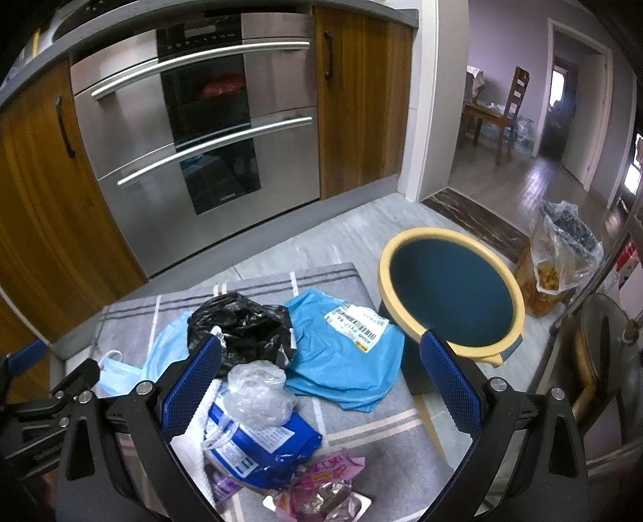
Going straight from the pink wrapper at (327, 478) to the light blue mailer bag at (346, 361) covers 13.8 cm.
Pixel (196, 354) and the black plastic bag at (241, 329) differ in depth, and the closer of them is pixel (196, 354).
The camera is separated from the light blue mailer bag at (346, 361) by 27.3 cm.
